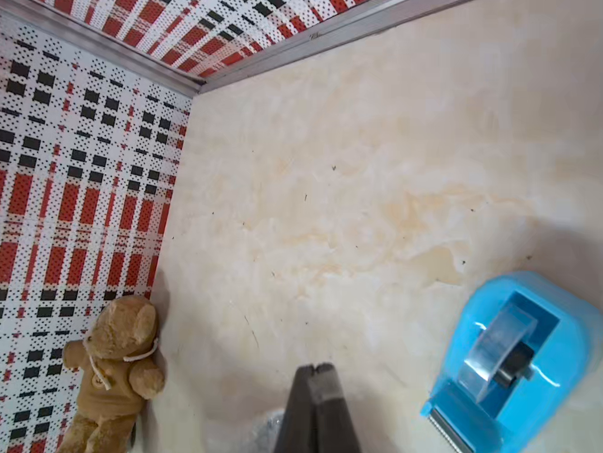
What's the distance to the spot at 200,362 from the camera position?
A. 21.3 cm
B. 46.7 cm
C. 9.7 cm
B
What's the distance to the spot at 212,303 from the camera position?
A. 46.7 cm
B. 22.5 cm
A
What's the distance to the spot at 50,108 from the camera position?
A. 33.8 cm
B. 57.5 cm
B
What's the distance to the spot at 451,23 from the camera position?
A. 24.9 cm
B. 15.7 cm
A
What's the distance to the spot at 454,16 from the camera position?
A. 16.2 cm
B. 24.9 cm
B
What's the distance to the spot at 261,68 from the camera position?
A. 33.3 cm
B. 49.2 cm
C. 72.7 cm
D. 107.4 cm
B
